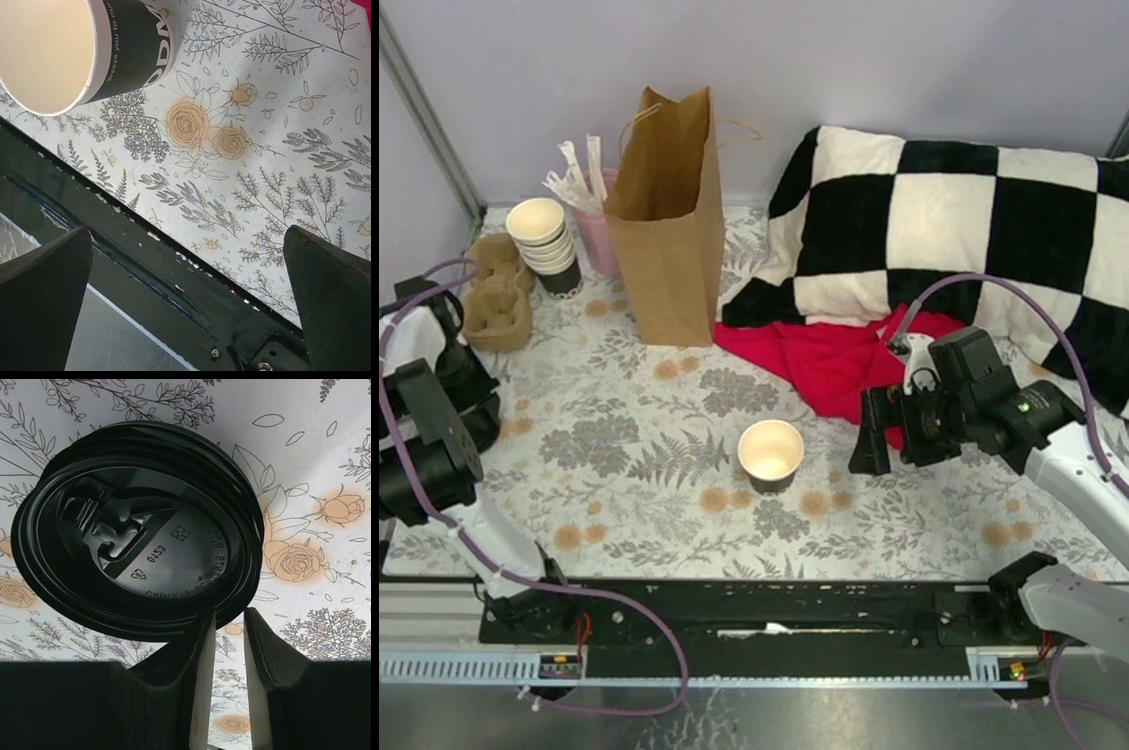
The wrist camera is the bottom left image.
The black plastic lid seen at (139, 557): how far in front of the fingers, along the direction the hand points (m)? About 0.014 metres, forward only.
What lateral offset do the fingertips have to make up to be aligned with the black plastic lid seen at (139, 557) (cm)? I'd say 3.9 centimetres to the left.
